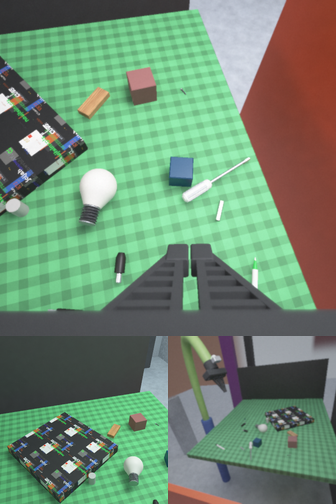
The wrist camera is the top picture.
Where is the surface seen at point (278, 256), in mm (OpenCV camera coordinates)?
(167, 133, 418)

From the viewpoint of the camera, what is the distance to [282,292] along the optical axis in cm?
39.7

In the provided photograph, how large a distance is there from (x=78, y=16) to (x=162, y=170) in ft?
1.62

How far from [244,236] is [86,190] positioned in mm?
248

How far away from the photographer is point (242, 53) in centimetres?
156.5

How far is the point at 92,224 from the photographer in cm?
40.4

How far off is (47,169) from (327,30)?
23.93 inches

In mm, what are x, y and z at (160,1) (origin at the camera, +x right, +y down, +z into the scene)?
(-18, -424, 714)

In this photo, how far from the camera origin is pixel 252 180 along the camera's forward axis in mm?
468

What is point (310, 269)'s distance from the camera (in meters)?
0.83

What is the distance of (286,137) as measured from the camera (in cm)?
81.0

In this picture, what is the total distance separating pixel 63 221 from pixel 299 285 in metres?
0.37

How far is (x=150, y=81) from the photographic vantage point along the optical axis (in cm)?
49.6

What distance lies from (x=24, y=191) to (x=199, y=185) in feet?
0.90

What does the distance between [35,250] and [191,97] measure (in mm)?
372

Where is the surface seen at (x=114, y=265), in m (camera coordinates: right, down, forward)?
(-0.078, 0.143, 0.412)

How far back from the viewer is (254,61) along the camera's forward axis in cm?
154.1

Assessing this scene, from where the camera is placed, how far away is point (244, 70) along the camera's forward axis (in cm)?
151.4
